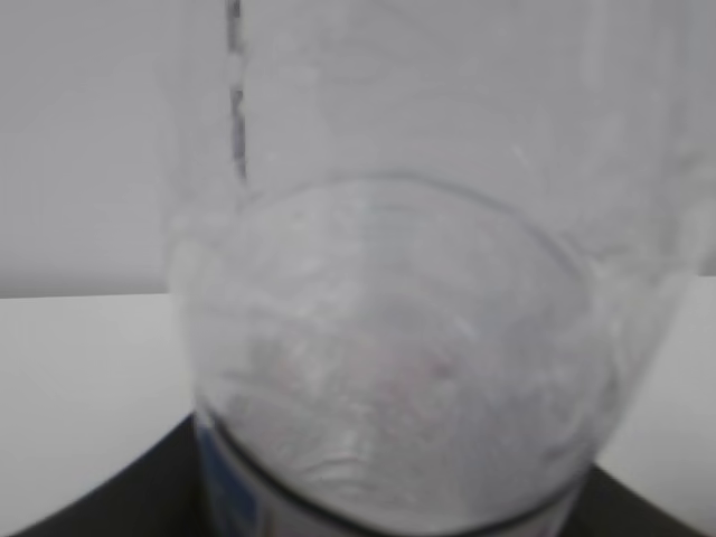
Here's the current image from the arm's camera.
pixel (76, 41) camera depth - 33 cm
pixel (54, 384) camera depth - 32 cm
pixel (131, 54) camera depth - 34 cm
pixel (64, 446) camera depth - 29 cm
pixel (65, 376) camera depth - 33 cm
